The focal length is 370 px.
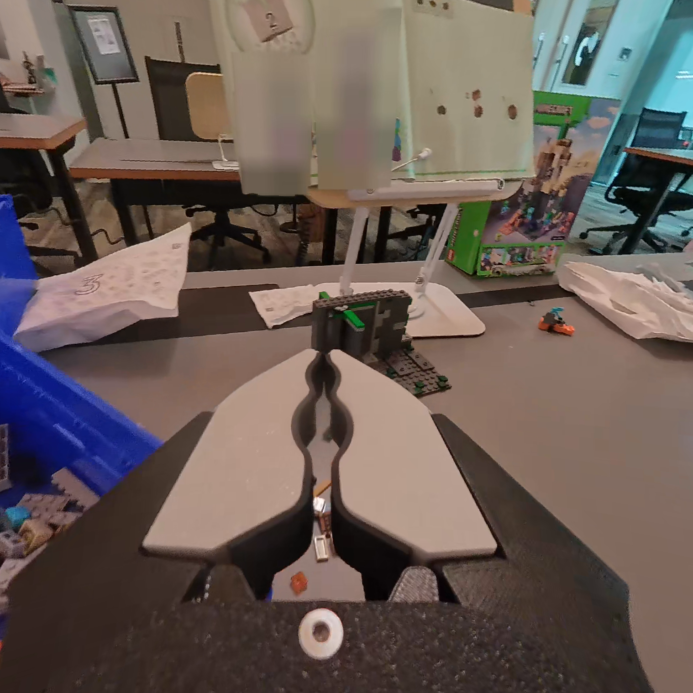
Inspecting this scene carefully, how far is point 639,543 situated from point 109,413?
1.224 feet

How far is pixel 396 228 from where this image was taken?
330.9 centimetres

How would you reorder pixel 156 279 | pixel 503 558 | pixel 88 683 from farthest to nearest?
1. pixel 156 279
2. pixel 503 558
3. pixel 88 683

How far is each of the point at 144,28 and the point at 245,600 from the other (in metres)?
7.008

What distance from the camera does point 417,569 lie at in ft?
0.190

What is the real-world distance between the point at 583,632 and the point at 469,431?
31.8cm

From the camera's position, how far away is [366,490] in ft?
0.236

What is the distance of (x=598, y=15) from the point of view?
478.7 centimetres

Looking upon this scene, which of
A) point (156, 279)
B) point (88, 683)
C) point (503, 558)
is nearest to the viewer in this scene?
point (88, 683)

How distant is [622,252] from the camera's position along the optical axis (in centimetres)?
319.0

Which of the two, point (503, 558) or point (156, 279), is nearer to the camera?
point (503, 558)

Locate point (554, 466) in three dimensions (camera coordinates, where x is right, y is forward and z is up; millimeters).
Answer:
(184, 328, -110)

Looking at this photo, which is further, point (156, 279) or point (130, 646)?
point (156, 279)

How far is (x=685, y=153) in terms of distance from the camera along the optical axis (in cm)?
302.5

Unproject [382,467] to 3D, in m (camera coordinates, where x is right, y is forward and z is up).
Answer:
(0.008, 0.078, -0.027)

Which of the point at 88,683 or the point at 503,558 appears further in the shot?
the point at 503,558

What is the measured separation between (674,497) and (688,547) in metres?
0.049

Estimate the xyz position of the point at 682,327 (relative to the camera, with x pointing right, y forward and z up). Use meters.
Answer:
(0.442, 0.515, 0.020)

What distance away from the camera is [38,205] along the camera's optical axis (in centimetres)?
139.5

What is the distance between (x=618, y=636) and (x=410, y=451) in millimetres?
44

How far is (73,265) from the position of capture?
2.174m

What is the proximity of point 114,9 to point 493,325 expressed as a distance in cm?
270.4

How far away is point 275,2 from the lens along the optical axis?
34.8cm
